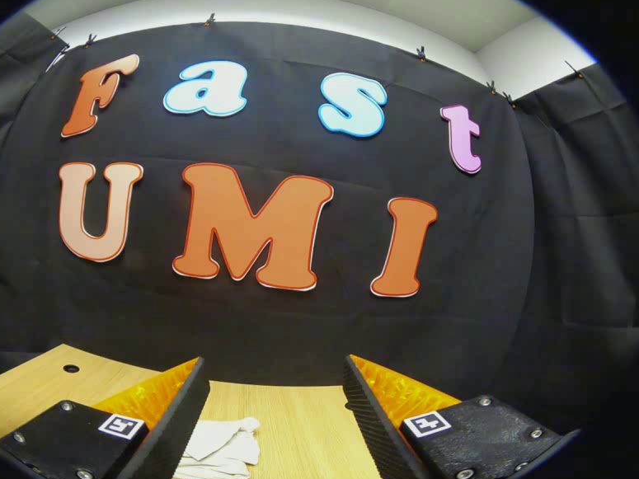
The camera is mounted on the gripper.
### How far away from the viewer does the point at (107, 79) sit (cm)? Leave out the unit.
46.0

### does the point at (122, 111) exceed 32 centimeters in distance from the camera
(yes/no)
Yes

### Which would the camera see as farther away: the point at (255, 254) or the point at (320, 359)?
point at (320, 359)

